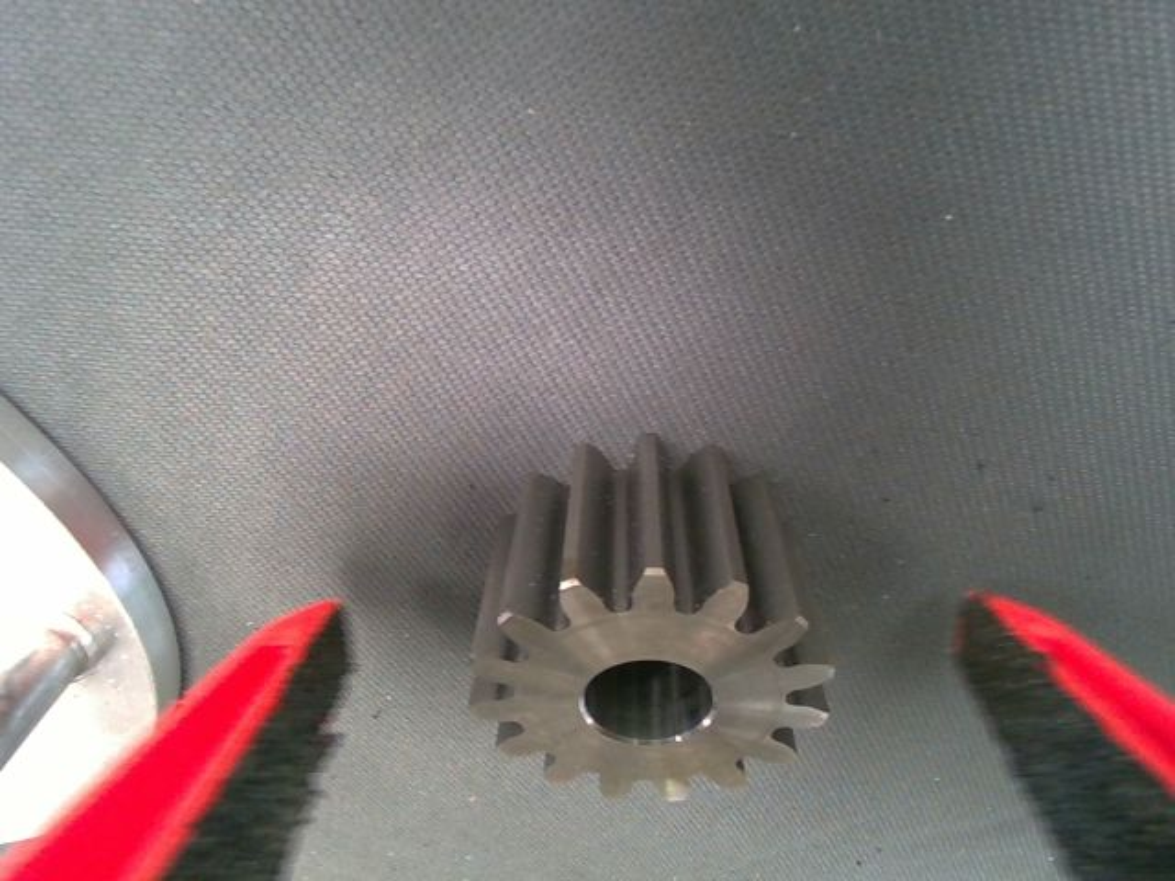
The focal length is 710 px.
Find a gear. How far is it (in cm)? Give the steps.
Position in the image: (643, 656)
Endpoints: (482, 606), (808, 627)
Apparent size = sqrt((808 - 482)^2 + (627 - 606)^2) = 327 px
Actual size: about 3.9 cm
Distance from the camera = focal length * actual size / apparent size = 710 * 3.9 / 327 = 8.5 cm
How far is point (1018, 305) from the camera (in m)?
0.078
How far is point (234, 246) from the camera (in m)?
0.077
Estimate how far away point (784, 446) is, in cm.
8.9
